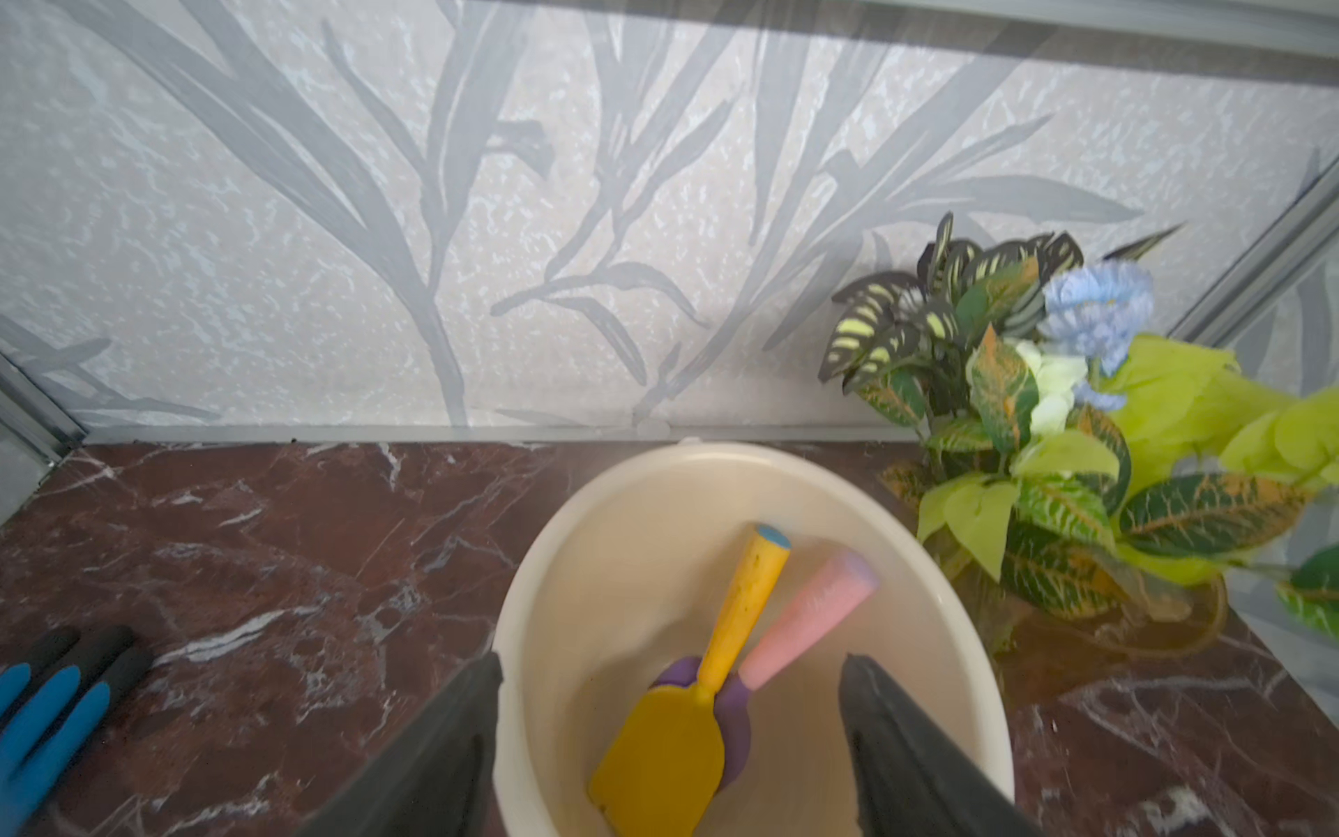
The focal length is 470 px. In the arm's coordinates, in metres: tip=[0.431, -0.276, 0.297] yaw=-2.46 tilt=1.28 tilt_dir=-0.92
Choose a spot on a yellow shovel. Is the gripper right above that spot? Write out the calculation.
Yellow shovel: at (667, 754)
Where the gripper would land: below the image
Gap right in the image ≈ 0.026 m
Gap up in the image ≈ 0.040 m
Image right, in the arm's axes = (cos(yaw), sin(yaw)) = (cos(-2.46), sin(-2.46)) = (-0.777, -0.630)
Image up, in the arm's axes = (-sin(yaw), cos(yaw)) = (0.630, -0.777)
Move = gap right · image right + gap up · image up = 0.026 · (-0.777, -0.630) + 0.040 · (0.630, -0.777) = (0.005, -0.047) m
Target = tip + move = (0.431, -0.276) + (0.005, -0.047) = (0.436, -0.323) m
Distance to move = √(0.005² + (-0.047)²) = 0.047 m
Lined up (within 0.02 m)? 0.047 ≥ 0.02, so no
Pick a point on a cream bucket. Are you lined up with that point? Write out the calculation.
Cream bucket: at (528, 579)
Where the gripper would land: below the image
Gap right in the image ≈ -0.052 m
Gap up in the image ≈ 0.074 m
Image right, in the arm's axes = (cos(yaw), sin(yaw)) = (cos(-2.46), sin(-2.46)) = (-0.777, -0.630)
Image up, in the arm's axes = (-sin(yaw), cos(yaw)) = (0.630, -0.777)
Move = gap right · image right + gap up · image up = -0.052 · (-0.777, -0.630) + 0.074 · (0.630, -0.777) = (0.087, -0.025) m
Target = tip + move = (0.431, -0.276) + (0.087, -0.025) = (0.518, -0.301) m
Distance to move = √(0.087² + (-0.025)²) = 0.091 m
Lined up (within 0.02 m)? 0.091 ≥ 0.02, so no
